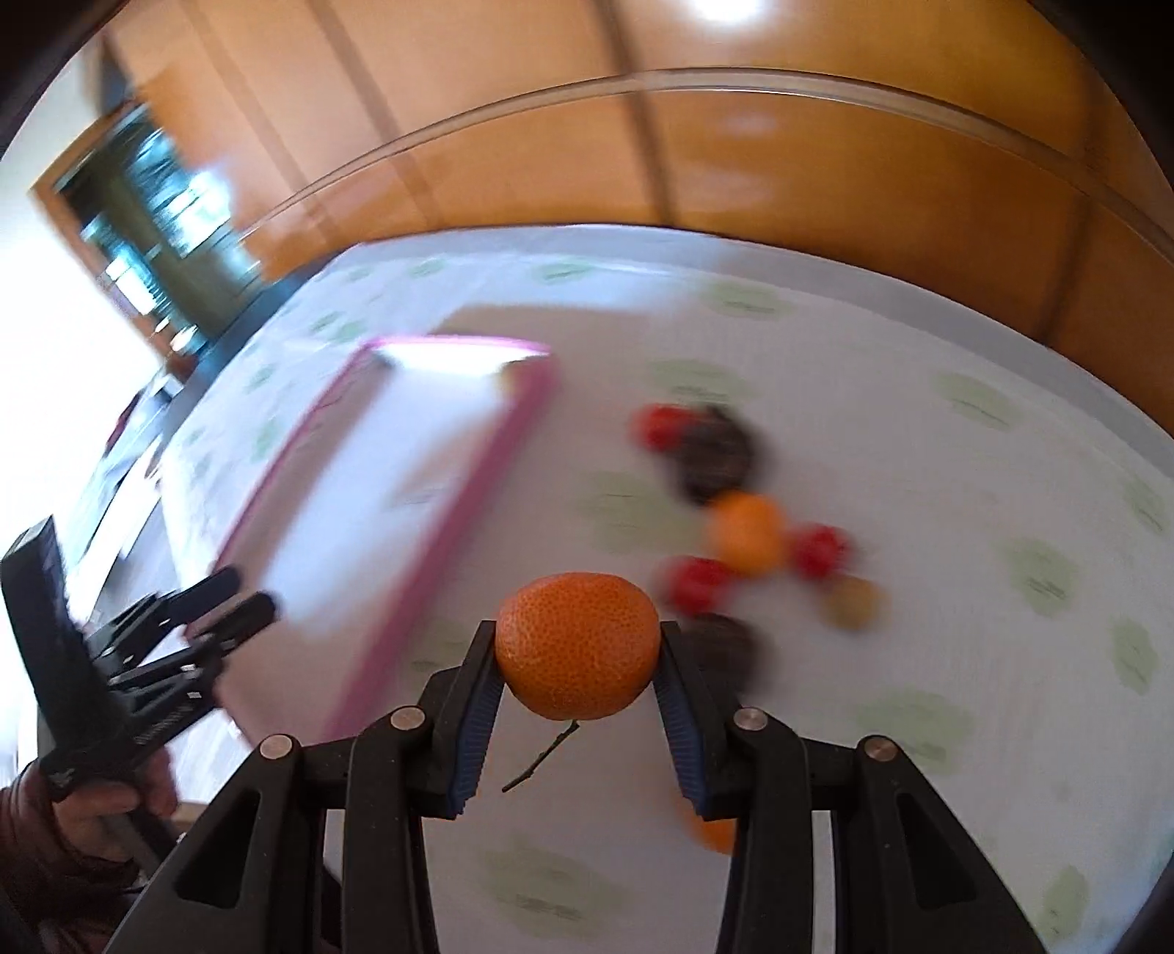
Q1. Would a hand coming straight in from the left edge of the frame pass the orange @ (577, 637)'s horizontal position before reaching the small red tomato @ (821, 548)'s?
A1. yes

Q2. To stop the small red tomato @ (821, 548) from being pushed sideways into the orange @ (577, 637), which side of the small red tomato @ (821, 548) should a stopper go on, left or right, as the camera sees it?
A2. left

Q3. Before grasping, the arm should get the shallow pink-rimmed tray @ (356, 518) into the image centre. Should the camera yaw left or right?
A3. left

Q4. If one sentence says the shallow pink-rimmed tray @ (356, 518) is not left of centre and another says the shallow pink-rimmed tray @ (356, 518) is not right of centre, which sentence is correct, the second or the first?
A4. the second

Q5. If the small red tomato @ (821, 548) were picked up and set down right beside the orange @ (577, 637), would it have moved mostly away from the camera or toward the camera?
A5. toward the camera

